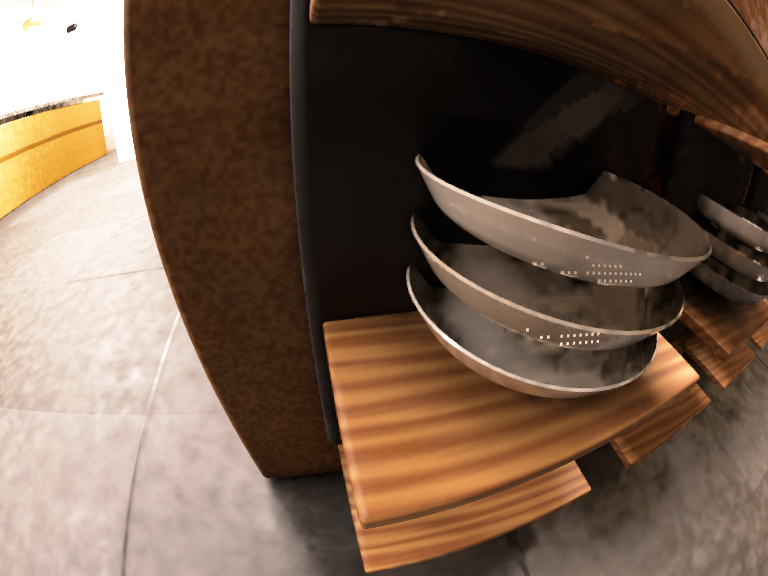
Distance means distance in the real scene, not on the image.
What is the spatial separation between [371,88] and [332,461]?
47.5 centimetres

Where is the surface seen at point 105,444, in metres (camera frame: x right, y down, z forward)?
(-0.541, 0.304, 0.435)

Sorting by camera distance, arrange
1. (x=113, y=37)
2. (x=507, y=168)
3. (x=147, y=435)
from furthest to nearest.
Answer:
(x=113, y=37)
(x=147, y=435)
(x=507, y=168)

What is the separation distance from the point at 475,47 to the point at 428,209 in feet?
0.339

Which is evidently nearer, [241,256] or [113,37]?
[241,256]

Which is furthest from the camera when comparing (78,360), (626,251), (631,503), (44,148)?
(44,148)

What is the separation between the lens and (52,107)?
2315 mm

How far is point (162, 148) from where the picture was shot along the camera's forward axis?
0.582 ft

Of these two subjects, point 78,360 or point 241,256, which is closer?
point 241,256

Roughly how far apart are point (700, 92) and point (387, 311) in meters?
0.242

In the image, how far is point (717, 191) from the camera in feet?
0.871

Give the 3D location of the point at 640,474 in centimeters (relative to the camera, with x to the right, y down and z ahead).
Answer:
(48.6, 35.3, 42.7)

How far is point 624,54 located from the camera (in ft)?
0.295

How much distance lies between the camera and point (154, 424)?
0.499 meters

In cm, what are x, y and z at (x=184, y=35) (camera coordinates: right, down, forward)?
(-12.6, -15.9, 14.0)

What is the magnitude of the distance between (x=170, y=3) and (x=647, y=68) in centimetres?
27.0

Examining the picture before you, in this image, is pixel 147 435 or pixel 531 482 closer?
pixel 531 482

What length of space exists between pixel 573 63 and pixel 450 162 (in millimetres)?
109

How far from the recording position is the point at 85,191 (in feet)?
6.379

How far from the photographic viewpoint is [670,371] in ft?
0.612

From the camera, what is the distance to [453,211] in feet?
0.464

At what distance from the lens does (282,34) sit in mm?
159

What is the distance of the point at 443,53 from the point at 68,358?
3.356 ft
